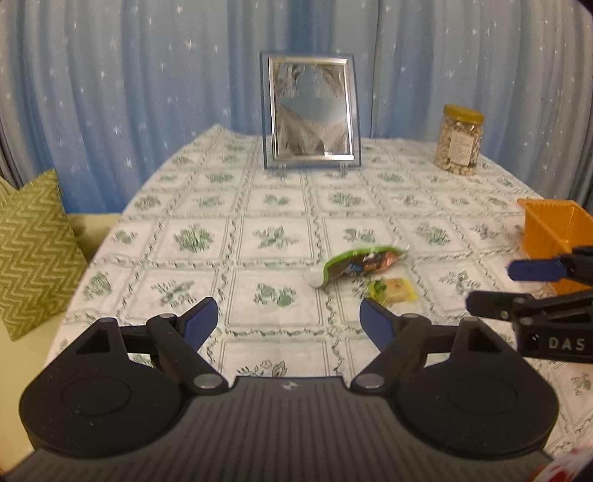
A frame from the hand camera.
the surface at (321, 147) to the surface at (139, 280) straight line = 0.36 m
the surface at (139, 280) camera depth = 0.27 m
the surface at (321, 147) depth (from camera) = 0.47 m
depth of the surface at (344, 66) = 0.43 m
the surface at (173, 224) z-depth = 0.35 m
